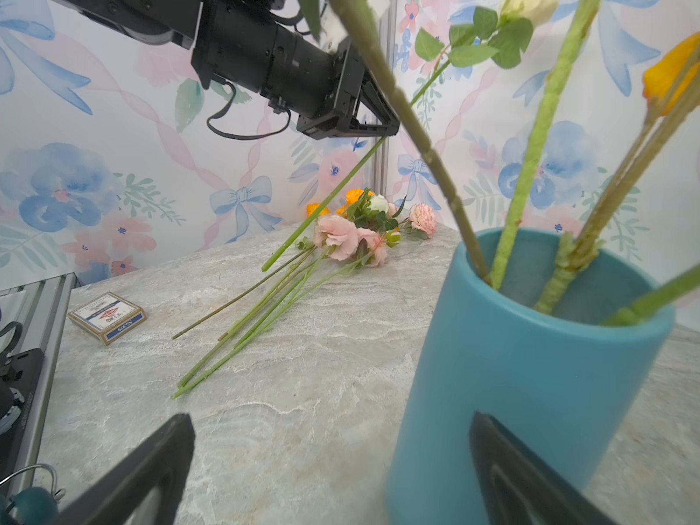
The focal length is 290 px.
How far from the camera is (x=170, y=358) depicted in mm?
356

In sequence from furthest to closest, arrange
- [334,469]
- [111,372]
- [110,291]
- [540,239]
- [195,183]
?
1. [195,183]
2. [110,291]
3. [111,372]
4. [334,469]
5. [540,239]

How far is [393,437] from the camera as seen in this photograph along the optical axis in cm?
28.4

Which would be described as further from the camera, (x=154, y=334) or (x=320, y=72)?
(x=154, y=334)

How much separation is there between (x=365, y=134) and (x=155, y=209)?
18.35 inches

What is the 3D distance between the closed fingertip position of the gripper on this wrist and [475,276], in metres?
0.074

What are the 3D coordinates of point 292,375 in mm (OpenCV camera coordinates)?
(-69, 123, 340)

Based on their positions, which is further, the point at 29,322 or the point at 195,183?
the point at 195,183

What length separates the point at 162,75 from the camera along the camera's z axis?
0.482 meters

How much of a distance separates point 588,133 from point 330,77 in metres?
0.426

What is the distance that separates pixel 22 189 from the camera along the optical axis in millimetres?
437

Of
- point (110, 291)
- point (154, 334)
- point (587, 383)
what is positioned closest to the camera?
point (587, 383)

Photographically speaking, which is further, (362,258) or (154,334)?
(362,258)

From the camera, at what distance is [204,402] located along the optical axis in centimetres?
30.9

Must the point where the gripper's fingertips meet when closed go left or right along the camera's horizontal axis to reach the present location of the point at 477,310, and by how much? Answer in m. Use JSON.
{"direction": "right", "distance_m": 0.054}

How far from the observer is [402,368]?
13.83 inches

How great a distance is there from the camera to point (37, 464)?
0.792ft

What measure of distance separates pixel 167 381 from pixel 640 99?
69.1 centimetres

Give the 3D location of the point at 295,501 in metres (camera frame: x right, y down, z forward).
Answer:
(-0.045, 0.183, 0.238)

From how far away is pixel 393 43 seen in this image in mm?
698

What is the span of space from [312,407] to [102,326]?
31.0 cm

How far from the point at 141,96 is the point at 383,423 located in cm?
59.5

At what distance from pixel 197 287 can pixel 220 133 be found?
0.288 meters

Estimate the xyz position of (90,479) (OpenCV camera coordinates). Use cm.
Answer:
(-22.8, 18.0, 24.4)

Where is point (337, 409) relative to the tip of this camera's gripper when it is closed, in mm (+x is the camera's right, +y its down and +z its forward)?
(-7, 93, 212)

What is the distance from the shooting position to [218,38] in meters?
0.226

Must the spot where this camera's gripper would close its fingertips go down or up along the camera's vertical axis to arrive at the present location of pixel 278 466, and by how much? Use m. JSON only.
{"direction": "down", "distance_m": 0.121}
